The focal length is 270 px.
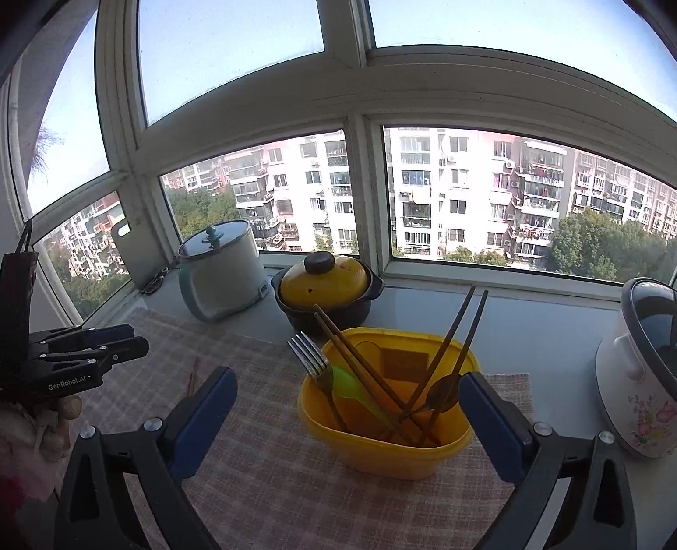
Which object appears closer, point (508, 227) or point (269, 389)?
point (269, 389)

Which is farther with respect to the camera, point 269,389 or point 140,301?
point 140,301

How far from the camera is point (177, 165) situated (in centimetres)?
60.7

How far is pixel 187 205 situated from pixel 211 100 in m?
0.369

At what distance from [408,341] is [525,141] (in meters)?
0.411

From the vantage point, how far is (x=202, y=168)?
616 millimetres

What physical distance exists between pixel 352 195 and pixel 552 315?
45.7 cm

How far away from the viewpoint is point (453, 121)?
36.0cm

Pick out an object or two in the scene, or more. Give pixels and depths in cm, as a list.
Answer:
- fork (315,368): 21.9 cm
- yellow-lidded pot (326,289): 40.4 cm
- spoon (444,392): 21.7 cm
- yellow container (387,446): 15.2 cm
- green-handled utensil (356,389): 23.6 cm
- sill (540,333): 36.8 cm

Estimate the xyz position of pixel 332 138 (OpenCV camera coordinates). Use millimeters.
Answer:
(-13, -265, 474)

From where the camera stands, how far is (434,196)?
1.561 ft

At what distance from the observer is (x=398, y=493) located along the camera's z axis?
0.216m

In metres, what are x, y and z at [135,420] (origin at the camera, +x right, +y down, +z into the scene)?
(-0.355, 0.242, 0.315)

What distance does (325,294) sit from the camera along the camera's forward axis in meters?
0.400

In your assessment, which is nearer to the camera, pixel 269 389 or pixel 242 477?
pixel 242 477

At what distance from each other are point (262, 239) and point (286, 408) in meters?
0.464

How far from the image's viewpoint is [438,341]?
23.0cm

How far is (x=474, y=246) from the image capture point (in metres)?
0.498
